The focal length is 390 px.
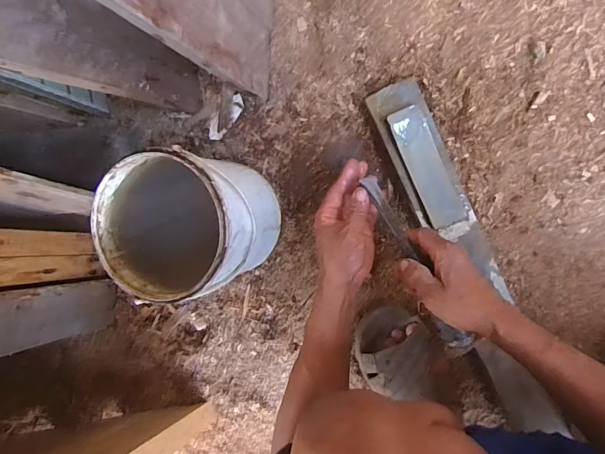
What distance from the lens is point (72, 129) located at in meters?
0.692

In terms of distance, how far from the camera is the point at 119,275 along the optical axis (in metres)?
0.487

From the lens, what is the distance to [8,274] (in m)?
0.501

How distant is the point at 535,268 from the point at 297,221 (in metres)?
0.374

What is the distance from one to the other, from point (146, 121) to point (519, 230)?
0.618 meters

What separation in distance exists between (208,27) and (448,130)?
35.6cm

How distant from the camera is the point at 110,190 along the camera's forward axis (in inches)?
19.55

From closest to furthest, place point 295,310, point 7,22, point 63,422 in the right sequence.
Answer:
1. point 7,22
2. point 295,310
3. point 63,422

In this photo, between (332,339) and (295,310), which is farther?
(295,310)

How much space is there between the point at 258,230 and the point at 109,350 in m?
0.358

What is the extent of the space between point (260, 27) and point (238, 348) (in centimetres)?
49.5

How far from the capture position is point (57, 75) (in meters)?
0.460

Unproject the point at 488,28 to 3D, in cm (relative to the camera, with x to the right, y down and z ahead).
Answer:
(27.2, -28.9, 56.2)

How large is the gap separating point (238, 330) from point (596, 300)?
0.553 m

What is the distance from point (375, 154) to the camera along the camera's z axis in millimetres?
605

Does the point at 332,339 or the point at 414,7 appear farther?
the point at 414,7

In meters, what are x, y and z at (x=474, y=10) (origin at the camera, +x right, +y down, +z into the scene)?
(0.251, -0.316, 0.563)

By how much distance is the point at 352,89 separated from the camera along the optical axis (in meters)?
0.596

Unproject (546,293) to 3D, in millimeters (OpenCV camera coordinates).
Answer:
(375, 101, 575)

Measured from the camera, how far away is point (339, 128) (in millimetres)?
610

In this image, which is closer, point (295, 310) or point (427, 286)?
point (427, 286)

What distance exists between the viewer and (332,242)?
47.4 cm

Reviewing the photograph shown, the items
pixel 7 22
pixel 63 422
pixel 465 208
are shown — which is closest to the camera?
pixel 7 22
